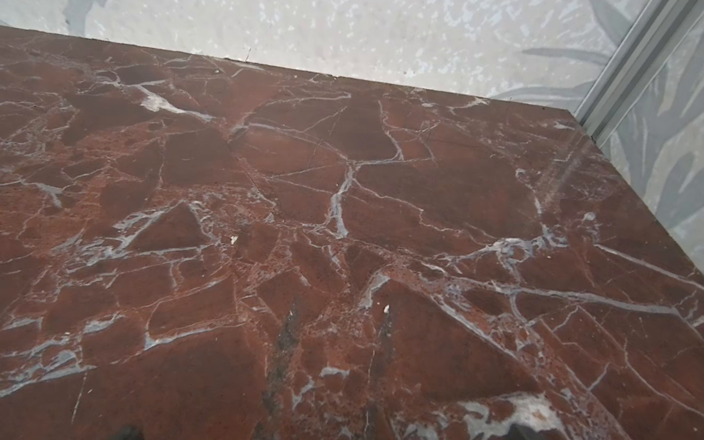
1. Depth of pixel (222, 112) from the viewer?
317mm
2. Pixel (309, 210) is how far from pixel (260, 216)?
34mm
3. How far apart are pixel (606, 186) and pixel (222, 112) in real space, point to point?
352mm
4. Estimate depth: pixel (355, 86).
394mm
